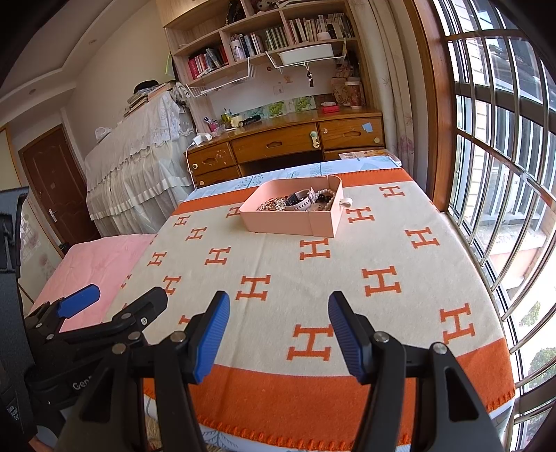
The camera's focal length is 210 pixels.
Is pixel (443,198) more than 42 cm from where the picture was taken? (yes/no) yes
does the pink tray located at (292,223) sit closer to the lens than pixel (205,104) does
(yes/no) yes
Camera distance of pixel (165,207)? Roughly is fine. around 137 cm
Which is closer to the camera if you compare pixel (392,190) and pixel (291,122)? pixel (392,190)
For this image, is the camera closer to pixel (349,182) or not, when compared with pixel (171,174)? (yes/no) yes
